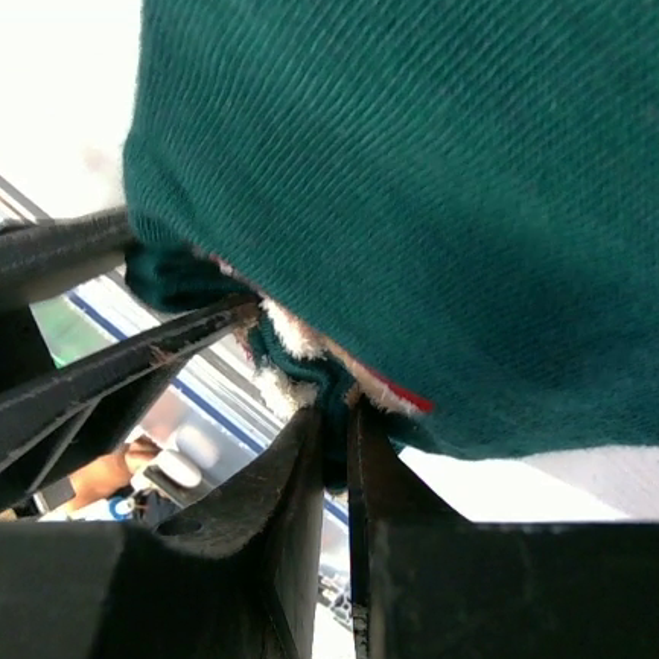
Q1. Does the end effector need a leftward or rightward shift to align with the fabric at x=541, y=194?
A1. It's right for the fabric at x=541, y=194.

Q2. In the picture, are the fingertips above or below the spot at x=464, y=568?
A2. The fingertips appear above the spot at x=464, y=568 in the picture.

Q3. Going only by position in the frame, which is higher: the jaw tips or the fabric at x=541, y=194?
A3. The fabric at x=541, y=194 is higher in the frame.

